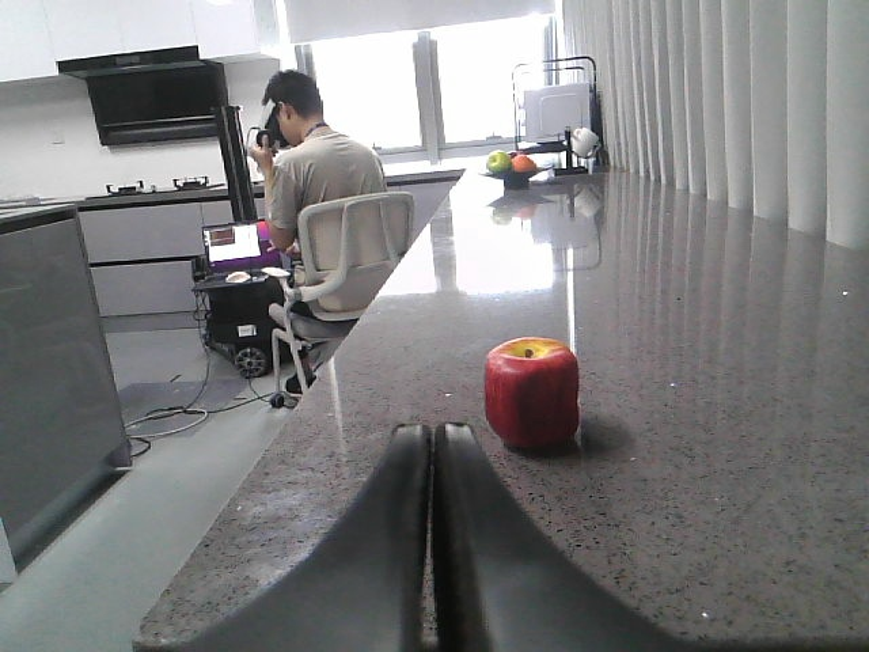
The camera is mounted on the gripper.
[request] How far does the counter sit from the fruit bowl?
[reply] 197.8 cm.
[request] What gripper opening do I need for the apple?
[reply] 6.0 cm.
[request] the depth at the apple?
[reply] 42.0 cm.
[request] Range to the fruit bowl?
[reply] 230.0 cm.
